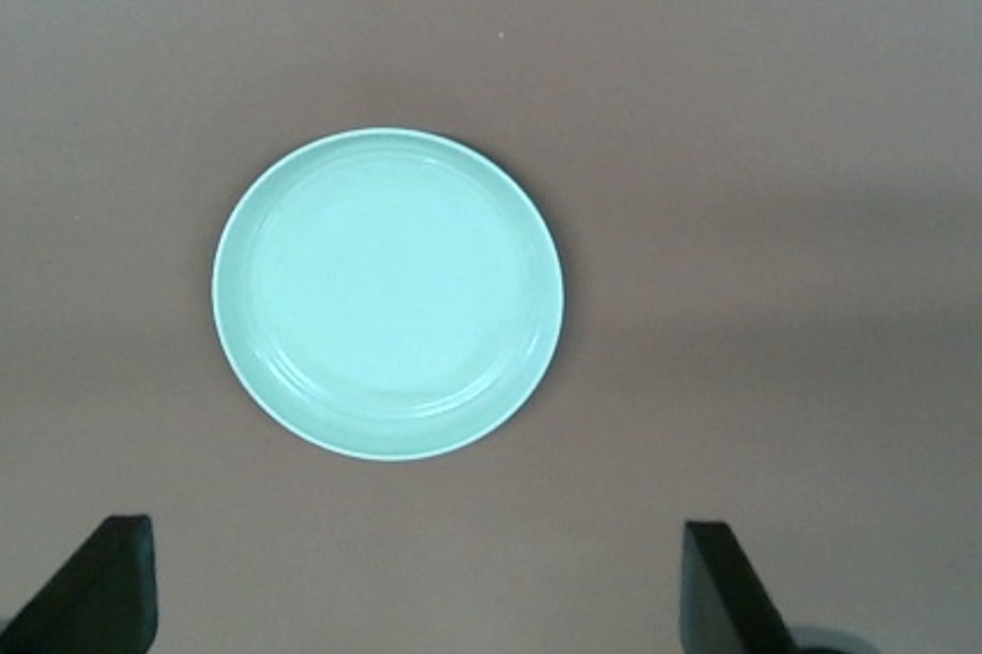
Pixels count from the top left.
L/R offset to the blue plate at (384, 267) from the tips, in cm? -> 5 centimetres to the left
What's the approach distance from the fingertips to the blue plate, in cm? -> 36 centimetres
